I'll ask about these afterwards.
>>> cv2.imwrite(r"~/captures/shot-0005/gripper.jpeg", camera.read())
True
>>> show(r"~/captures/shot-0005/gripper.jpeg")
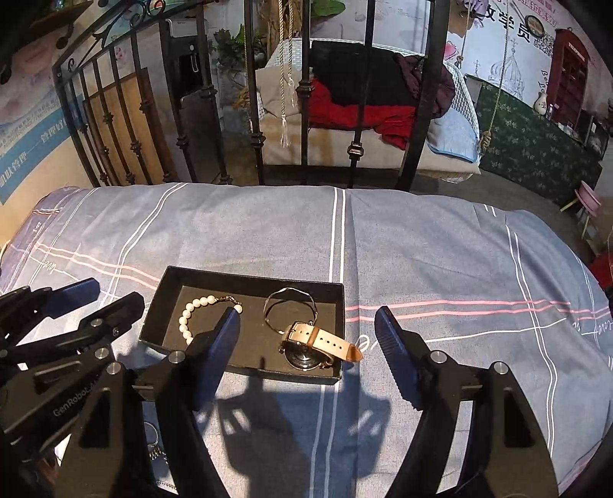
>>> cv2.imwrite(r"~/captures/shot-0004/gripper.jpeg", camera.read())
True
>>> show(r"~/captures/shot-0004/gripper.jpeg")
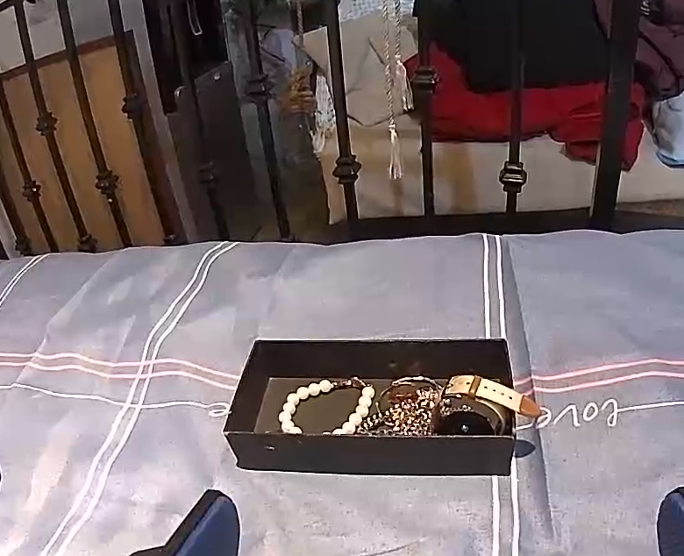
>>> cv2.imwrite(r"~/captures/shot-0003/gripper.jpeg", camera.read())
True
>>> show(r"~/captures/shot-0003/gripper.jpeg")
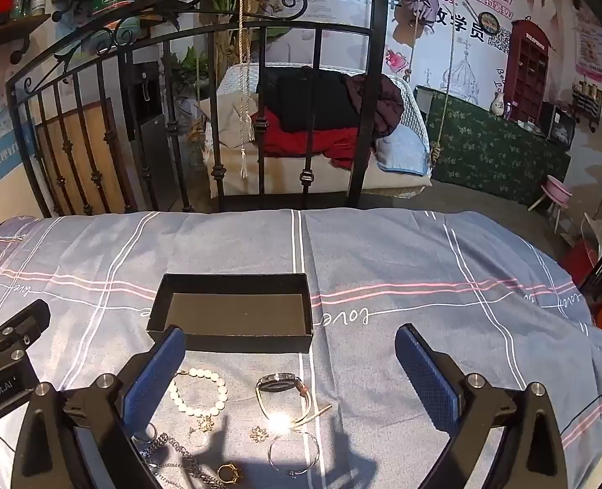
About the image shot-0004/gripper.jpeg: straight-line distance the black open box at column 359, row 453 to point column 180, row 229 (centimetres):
69.9
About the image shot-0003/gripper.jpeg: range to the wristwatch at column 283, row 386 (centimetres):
24.7
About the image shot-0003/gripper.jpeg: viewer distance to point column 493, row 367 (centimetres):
25.6
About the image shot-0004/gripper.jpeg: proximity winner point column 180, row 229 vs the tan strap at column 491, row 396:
tan strap at column 491, row 396
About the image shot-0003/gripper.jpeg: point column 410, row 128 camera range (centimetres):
123.1
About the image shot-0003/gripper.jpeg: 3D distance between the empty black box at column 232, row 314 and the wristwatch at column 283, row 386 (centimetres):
12.4
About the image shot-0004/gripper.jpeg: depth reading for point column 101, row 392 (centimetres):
45.2
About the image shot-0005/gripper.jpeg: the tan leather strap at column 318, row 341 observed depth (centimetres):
17.4
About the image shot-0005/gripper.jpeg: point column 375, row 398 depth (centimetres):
18.1
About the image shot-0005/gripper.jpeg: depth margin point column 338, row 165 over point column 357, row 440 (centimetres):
79.6
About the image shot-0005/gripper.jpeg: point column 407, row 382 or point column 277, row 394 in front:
point column 407, row 382
